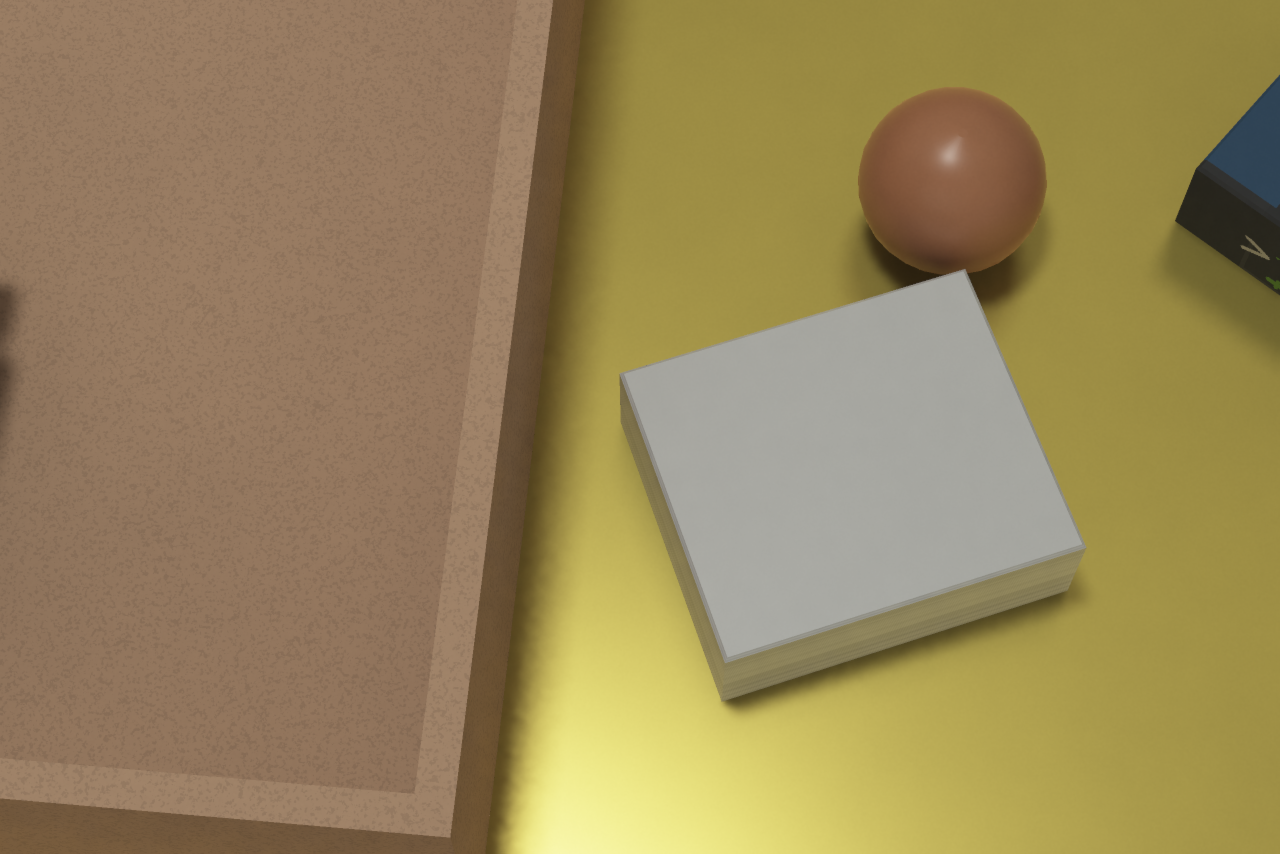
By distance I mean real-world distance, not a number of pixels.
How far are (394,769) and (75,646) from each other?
76mm

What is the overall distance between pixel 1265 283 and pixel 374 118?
214 millimetres

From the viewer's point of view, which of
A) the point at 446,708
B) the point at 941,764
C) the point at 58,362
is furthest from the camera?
the point at 58,362

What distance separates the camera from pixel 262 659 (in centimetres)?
54.0

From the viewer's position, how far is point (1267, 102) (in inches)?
22.43

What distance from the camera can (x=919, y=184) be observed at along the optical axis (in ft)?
1.80

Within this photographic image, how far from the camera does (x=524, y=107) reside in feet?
1.68

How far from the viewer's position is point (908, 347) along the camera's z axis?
54.3 cm

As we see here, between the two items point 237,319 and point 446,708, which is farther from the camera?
point 237,319

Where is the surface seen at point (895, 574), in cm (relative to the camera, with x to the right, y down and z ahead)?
(5.4, 3.1, 52.1)

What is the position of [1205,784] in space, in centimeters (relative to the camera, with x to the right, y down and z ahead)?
(12.1, 7.7, 53.1)

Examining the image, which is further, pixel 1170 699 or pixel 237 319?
pixel 237 319

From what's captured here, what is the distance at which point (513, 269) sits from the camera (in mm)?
498

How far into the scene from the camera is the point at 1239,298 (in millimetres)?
579

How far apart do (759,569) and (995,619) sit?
6.0 cm

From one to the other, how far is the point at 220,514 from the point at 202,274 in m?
0.06

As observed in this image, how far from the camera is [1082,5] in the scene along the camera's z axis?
2.007ft
